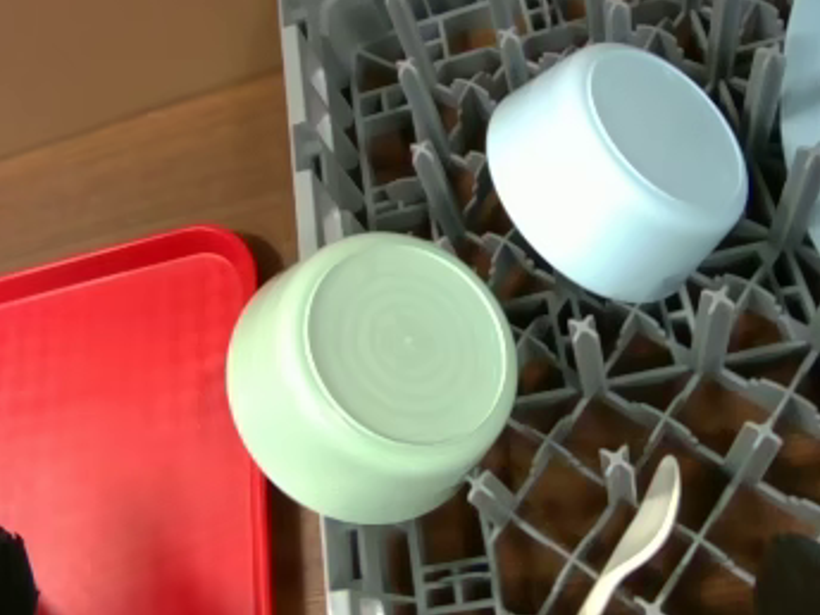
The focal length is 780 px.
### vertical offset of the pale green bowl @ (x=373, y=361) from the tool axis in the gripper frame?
Down by 7.1 cm.

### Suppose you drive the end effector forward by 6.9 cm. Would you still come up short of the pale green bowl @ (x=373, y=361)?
Yes.

